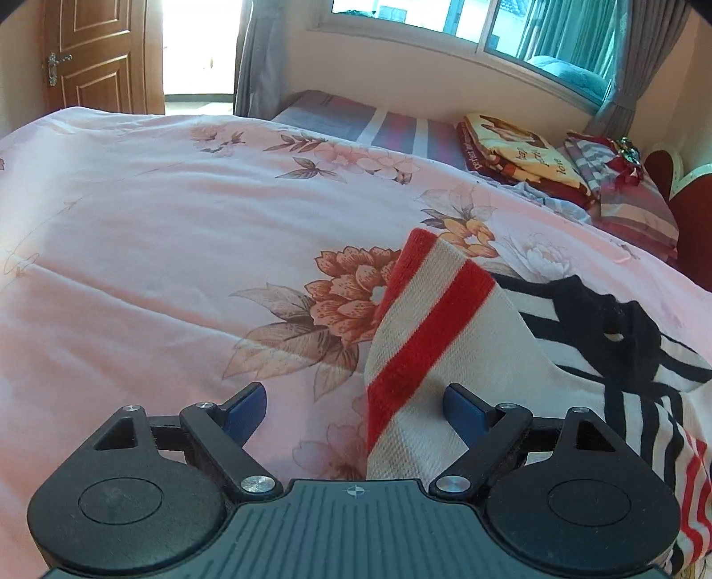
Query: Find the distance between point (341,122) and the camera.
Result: Approx. 1243mm
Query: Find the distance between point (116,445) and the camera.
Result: Approx. 72mm
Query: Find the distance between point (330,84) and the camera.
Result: Approx. 1465mm
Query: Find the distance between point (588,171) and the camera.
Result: Approx. 1081mm
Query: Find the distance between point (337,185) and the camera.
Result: Approx. 296mm
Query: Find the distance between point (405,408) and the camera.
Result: Approx. 140mm
